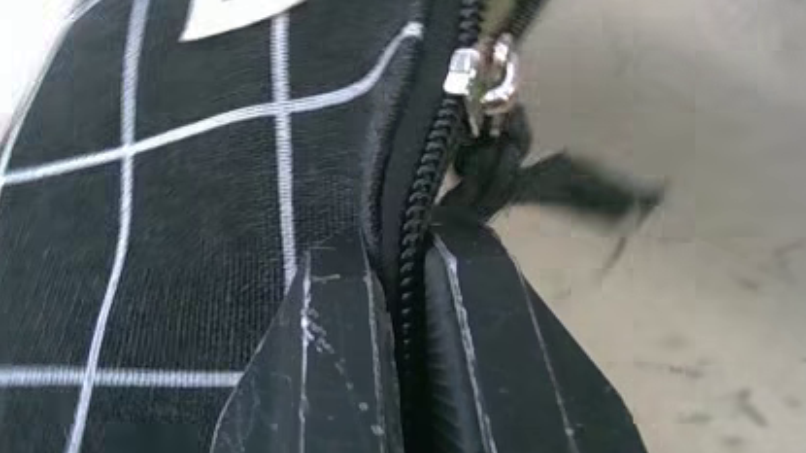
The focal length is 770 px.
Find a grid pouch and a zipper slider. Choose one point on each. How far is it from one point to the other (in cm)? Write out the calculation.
Grid pouch: pixel (280, 55), depth ≈ 12.3 cm
Zipper slider: pixel (484, 78), depth ≈ 9.6 cm
Difference in the image plane ≈ 2.8 cm
Depth difference = 12.3 - 9.6 = 2.7 cm
Straight-line distance = √(difference in the image plane² + depth difference²) = √(2.8² + 2.7²) = 3.9 cm
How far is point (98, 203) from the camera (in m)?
0.137
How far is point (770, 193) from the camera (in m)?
0.180
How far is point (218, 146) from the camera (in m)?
0.125
